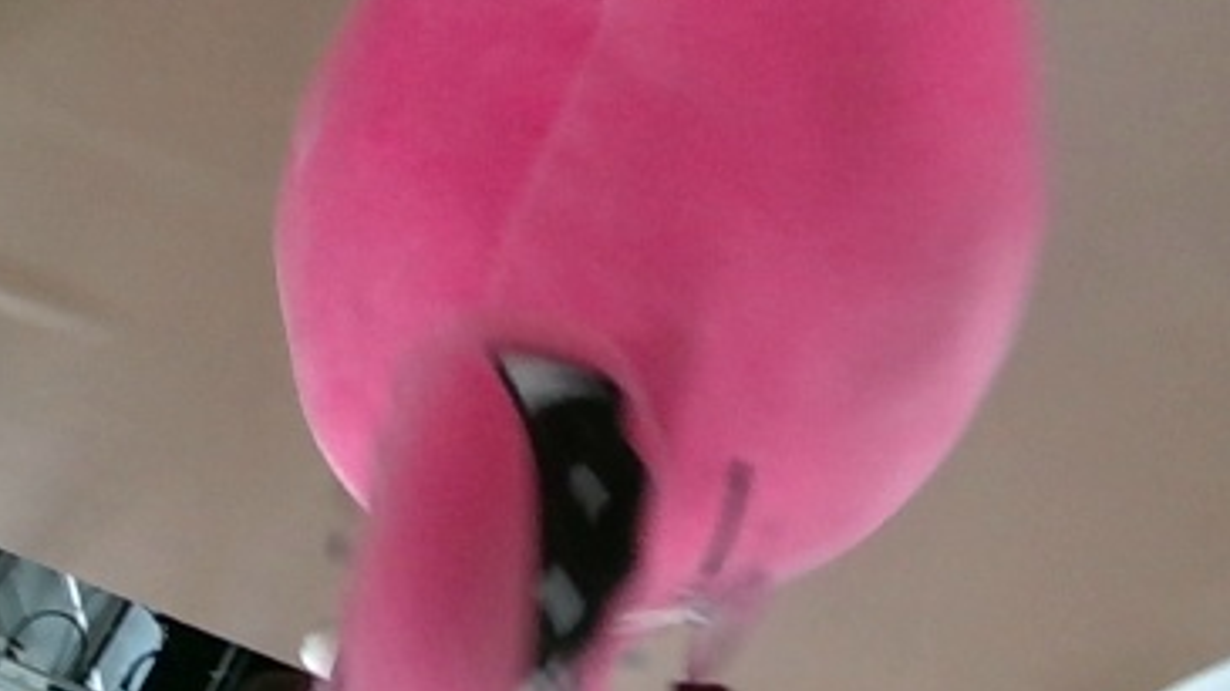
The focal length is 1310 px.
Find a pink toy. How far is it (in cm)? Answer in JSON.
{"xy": [675, 116], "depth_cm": 23.1}
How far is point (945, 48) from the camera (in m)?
0.250
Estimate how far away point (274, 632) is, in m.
1.382
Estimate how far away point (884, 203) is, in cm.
23.9
